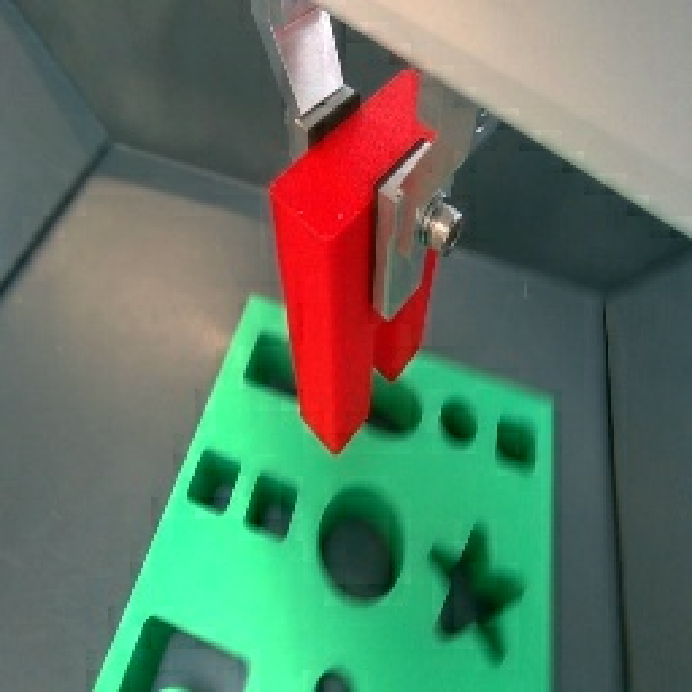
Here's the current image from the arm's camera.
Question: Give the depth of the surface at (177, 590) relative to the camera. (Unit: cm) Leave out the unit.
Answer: 23.5

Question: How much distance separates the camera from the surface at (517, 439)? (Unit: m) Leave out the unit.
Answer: 0.297

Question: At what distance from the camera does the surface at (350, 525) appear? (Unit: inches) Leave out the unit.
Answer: 11.8

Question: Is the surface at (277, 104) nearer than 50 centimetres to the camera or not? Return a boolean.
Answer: True

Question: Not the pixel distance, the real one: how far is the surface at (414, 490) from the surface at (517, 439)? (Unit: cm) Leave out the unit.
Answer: 8.7

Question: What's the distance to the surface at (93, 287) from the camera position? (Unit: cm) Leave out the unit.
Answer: 38.2

